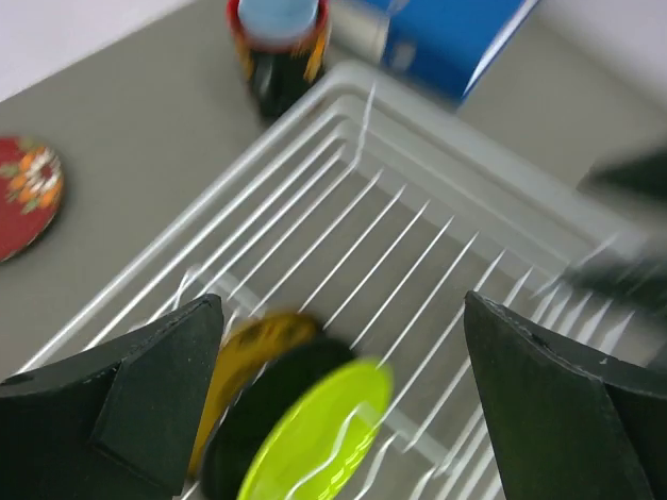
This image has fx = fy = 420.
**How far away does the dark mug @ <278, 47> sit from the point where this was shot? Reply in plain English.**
The dark mug @ <278, 47> is at a depth of 15.7 inches.

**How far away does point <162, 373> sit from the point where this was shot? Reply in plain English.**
Point <162, 373> is at a depth of 4.0 inches.

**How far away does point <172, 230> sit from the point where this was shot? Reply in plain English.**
Point <172, 230> is at a depth of 17.2 inches.

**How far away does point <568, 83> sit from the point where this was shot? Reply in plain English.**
Point <568, 83> is at a depth of 21.0 inches.

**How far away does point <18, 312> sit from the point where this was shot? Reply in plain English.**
Point <18, 312> is at a depth of 16.0 inches.

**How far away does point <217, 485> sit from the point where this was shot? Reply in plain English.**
Point <217, 485> is at a depth of 10.0 inches.

